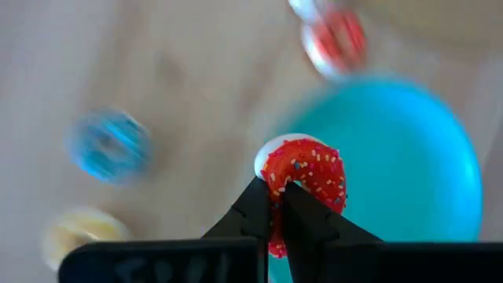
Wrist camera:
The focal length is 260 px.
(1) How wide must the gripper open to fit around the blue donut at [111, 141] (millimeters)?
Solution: About 58 mm across.
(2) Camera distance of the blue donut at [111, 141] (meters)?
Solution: About 0.185 m from the camera.
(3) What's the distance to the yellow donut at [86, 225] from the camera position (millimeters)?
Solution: It's about 187 mm away.
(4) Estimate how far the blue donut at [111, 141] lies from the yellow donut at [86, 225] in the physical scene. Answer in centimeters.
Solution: Roughly 6.5 cm in a straight line.
